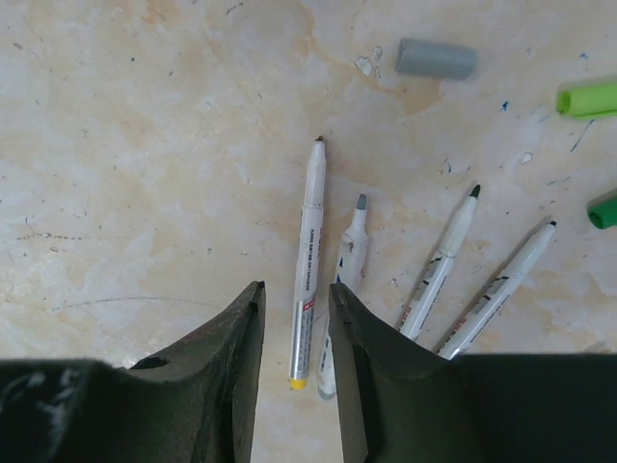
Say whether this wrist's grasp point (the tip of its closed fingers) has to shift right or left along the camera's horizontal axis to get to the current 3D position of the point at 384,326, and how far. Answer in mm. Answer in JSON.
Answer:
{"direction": "right", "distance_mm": 23}

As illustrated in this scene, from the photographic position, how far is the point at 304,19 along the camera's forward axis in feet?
0.50

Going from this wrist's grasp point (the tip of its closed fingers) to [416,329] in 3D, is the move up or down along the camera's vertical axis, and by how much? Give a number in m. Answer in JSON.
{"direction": "down", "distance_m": 0.027}

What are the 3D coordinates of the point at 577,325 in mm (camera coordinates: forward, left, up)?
(197, -142, -48)

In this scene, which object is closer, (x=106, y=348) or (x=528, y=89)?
(x=528, y=89)

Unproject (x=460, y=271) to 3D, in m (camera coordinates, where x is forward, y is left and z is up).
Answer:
(0.188, -0.076, -0.018)

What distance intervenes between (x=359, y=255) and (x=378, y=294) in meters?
0.03

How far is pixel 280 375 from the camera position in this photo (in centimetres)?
20.9

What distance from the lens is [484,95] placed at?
16.1 centimetres

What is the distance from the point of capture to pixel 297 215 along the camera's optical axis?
0.18m

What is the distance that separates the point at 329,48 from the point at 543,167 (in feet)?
0.36

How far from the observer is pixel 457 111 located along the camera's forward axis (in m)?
0.16

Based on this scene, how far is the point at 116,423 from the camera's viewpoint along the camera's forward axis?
0.121 ft

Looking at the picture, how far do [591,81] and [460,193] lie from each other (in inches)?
2.74

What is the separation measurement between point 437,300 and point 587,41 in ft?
0.42

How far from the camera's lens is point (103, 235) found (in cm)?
18.5

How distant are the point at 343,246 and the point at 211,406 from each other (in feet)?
0.41

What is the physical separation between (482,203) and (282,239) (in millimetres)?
96

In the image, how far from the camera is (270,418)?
219mm

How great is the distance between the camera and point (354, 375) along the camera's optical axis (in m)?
0.08

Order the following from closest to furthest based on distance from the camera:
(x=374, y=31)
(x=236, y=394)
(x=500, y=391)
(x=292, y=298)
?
(x=500, y=391)
(x=236, y=394)
(x=374, y=31)
(x=292, y=298)

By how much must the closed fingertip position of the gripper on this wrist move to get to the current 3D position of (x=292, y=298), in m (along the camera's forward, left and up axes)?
(0.045, 0.004, -0.013)

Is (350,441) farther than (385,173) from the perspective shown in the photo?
No

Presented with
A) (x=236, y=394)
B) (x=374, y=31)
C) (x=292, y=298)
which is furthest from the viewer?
(x=292, y=298)

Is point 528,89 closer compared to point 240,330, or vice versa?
point 240,330

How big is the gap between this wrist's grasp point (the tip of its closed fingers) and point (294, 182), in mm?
51

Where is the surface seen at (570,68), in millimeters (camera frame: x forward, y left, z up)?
(157, -110, 70)
